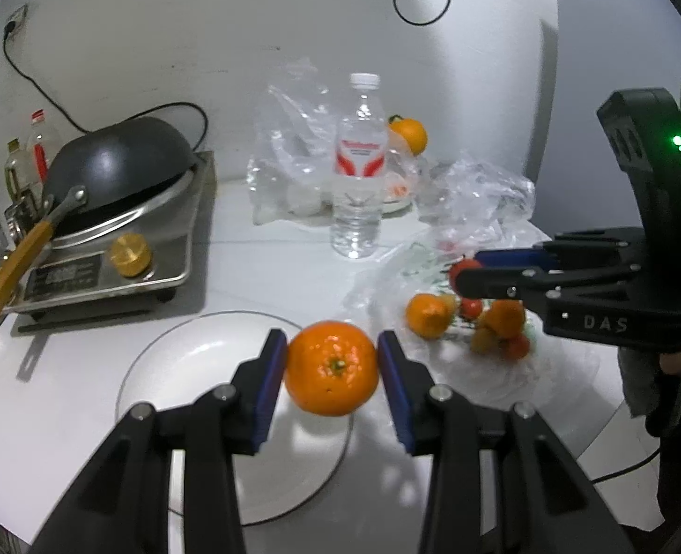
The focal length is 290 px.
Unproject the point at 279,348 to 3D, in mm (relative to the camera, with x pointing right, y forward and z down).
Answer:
(-23, 105, 27)

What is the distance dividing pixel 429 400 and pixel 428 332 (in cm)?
18.1

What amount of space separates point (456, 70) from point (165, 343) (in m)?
0.820

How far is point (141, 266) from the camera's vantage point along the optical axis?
212 mm

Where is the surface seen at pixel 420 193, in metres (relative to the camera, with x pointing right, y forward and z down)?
(0.135, 0.456, -0.139)

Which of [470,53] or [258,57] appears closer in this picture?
[258,57]

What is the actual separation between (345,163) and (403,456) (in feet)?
0.930

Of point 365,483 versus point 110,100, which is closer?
point 365,483

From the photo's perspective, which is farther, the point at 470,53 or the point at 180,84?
the point at 470,53

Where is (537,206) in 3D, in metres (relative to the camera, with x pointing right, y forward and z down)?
(0.519, 0.606, -0.178)

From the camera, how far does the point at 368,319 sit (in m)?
0.262

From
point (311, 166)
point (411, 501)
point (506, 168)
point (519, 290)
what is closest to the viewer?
point (519, 290)

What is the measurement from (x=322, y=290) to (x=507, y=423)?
0.866 ft

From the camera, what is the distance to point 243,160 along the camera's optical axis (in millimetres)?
579

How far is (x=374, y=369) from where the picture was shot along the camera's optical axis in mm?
114

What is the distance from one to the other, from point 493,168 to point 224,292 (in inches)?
14.58

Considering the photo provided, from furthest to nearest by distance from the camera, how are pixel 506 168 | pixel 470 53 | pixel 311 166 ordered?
pixel 506 168 → pixel 470 53 → pixel 311 166

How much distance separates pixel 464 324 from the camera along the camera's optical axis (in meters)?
0.283

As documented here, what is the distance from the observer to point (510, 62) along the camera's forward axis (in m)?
0.558

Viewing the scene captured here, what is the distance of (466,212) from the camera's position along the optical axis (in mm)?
335

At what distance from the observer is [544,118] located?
27.58 inches

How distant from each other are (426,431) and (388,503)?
13.5 centimetres

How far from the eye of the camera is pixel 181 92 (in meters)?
0.437
